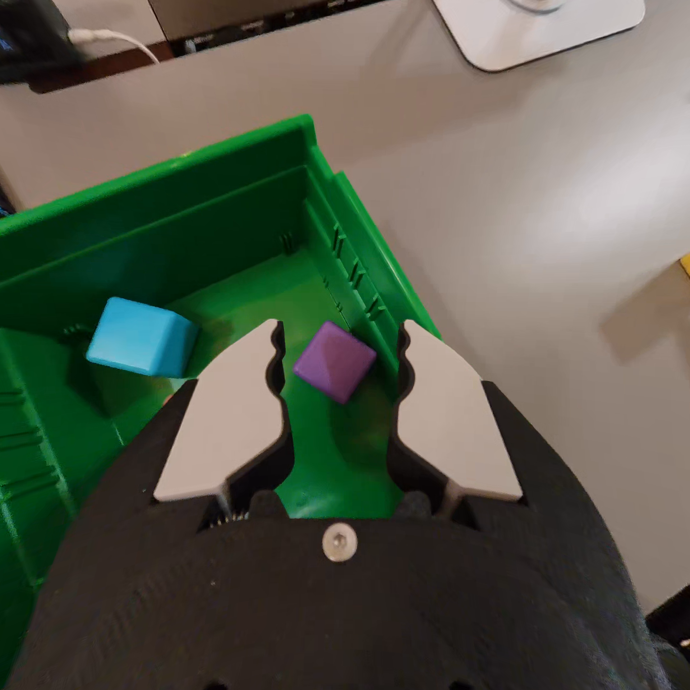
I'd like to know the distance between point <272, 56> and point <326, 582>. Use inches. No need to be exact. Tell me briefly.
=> The estimated distance from point <326, 582> to point <272, 56> is 15 inches.
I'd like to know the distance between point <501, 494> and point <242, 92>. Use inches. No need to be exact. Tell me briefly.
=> The estimated distance from point <242, 92> to point <501, 494> is 14 inches.
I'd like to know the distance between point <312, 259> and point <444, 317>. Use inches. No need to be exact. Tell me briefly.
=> The estimated distance from point <444, 317> to point <312, 259> is 5 inches.
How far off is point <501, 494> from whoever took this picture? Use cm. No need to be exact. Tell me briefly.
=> The camera sees point <501, 494> at a depth of 6 centimetres.
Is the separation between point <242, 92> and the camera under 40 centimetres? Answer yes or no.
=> Yes
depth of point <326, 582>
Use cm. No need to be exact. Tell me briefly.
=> From the viewpoint of this photo, point <326, 582> is 5 centimetres away.
